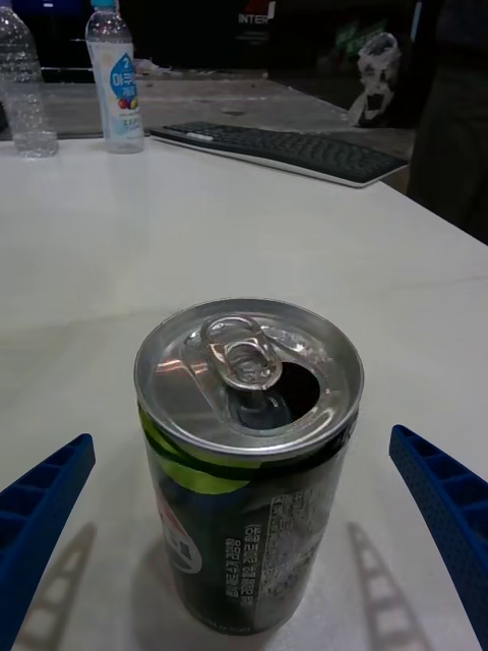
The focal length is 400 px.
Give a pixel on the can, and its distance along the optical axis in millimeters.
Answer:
[250,457], 76 millimeters

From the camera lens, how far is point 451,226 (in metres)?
0.42

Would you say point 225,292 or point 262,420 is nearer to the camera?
point 262,420

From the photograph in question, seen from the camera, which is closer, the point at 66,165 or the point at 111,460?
the point at 111,460

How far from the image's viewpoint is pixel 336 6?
4.57 metres

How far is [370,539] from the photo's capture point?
0.16m

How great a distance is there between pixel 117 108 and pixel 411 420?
60.4 centimetres

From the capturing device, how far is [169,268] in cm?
33.7

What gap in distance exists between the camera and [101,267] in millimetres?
336

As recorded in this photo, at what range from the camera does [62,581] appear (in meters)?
0.15

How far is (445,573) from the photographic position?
0.15 metres

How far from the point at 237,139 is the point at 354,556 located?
0.64 metres

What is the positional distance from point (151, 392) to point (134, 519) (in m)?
0.10

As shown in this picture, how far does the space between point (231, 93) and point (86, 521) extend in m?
5.92

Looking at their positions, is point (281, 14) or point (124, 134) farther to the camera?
point (281, 14)

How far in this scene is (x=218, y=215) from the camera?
0.43 meters

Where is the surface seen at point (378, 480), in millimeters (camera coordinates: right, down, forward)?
(63, 70, 182)

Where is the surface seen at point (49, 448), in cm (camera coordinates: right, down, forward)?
(-9.2, 5.8, 19.2)
